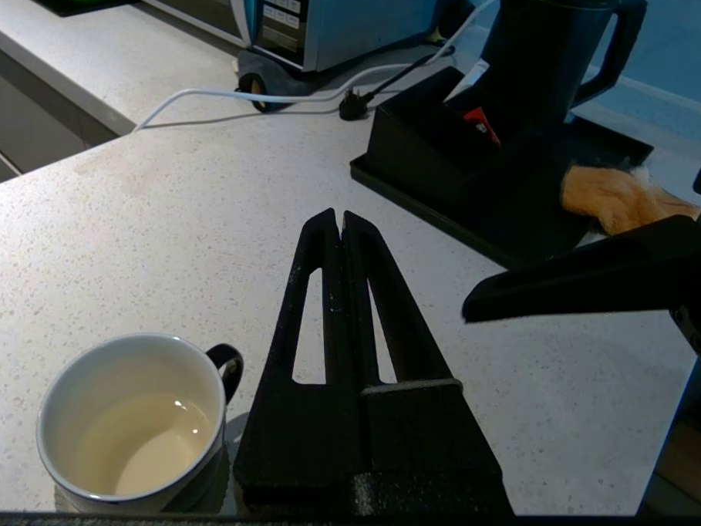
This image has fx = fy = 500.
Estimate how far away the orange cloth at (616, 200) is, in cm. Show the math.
True span ~ 14.9 cm
Endpoints: (561, 198), (695, 204)
Span in pixels = sqrt((695 - 561)**2 + (204 - 198)**2) = 134 px
Depth = focal length * true span / span in pixels = 500 * 14.9 / 134 = 55.6 cm
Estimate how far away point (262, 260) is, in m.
0.465
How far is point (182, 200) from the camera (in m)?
0.516
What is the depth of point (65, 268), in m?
0.435
